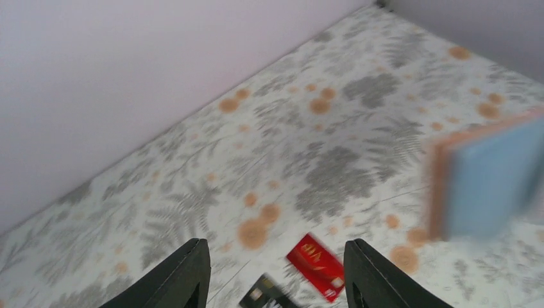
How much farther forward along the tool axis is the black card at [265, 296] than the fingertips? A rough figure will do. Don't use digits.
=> eighteen centimetres
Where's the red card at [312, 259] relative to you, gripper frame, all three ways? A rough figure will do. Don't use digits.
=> five centimetres to the right / twenty-three centimetres down / twenty-two centimetres forward
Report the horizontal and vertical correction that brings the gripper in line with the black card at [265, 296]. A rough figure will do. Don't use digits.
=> one centimetre to the left / twenty-six centimetres down
